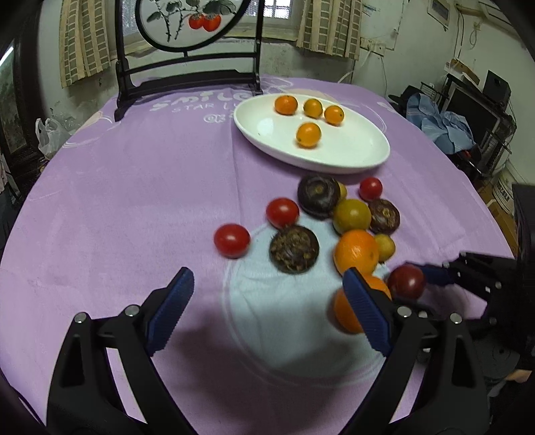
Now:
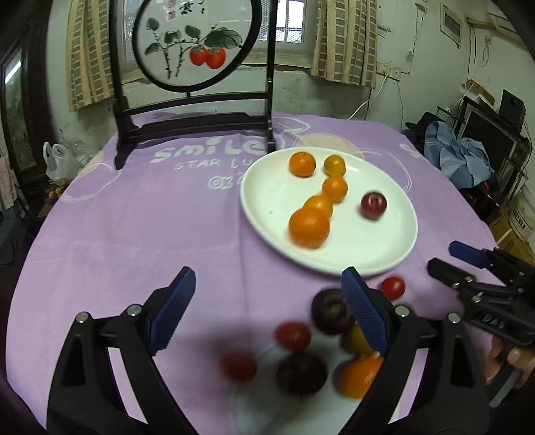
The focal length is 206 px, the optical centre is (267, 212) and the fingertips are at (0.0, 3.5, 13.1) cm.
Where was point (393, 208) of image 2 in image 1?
[365, 135]
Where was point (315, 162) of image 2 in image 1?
[297, 102]
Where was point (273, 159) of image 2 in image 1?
[260, 100]
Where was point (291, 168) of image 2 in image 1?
[276, 107]
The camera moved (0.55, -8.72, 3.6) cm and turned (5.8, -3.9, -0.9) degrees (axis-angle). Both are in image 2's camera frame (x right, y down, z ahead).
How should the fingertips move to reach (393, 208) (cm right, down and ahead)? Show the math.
Match in image 1: (365, 135)
Lens distortion: too large to triangulate
Estimated depth ≈ 28.0 cm
Right of the camera ≈ 19.9 cm
Down from the camera ≈ -0.7 cm
From the fingertips = (right, down, depth) - fingertips = (19.9, -0.7, 28.0) - (0.0, 3.5, 13.1) = (19.9, -4.2, 14.9) cm
Between the fingers? no
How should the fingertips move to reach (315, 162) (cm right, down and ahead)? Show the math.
Match in image 1: (297, 102)
Lens distortion: too large to triangulate
Estimated depth ≈ 32.5 cm
Right of the camera ≈ 8.0 cm
Down from the camera ≈ -8.3 cm
From the fingertips = (right, down, depth) - fingertips = (8.0, -8.3, 32.5) - (0.0, 3.5, 13.1) = (8.0, -11.8, 19.4) cm
Between the fingers? no
